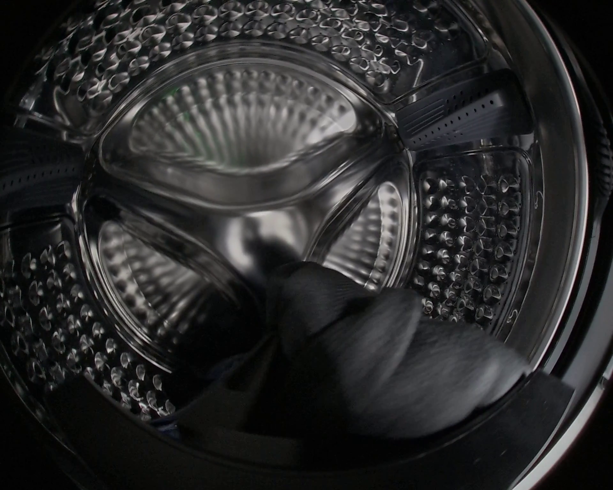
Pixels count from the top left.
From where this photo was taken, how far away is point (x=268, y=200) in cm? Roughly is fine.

17

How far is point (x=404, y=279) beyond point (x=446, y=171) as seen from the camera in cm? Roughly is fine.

10

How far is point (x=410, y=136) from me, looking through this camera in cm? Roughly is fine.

17

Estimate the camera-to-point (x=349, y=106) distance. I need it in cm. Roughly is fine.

19

